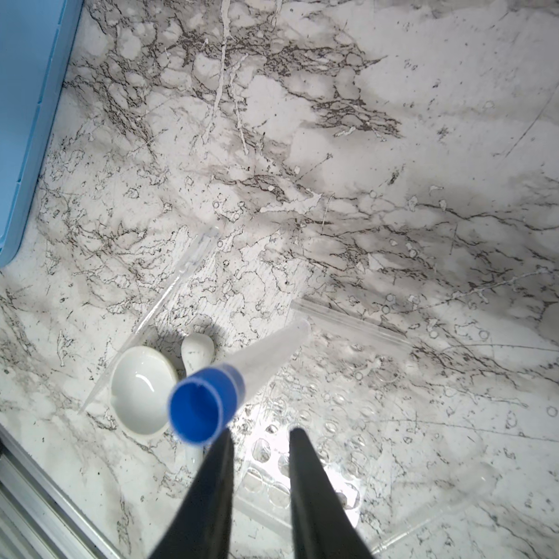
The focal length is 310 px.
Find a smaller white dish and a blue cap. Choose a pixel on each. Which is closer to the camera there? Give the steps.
Smaller white dish: pixel (142, 381), depth: about 25.2 cm
Blue cap: pixel (207, 397), depth: about 8.2 cm
Comparison: 8.2 < 25.2
Answer: blue cap
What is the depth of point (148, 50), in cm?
28.7
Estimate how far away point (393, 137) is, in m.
0.22
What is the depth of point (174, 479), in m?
0.25
